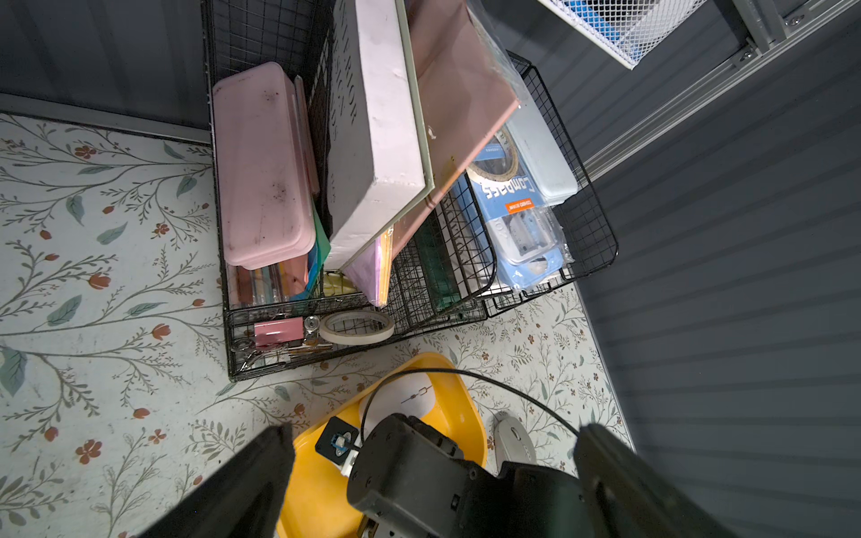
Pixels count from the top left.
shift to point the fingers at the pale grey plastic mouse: 0.131m to the right, 0.345m down
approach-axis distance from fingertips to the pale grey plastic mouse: 0.228m
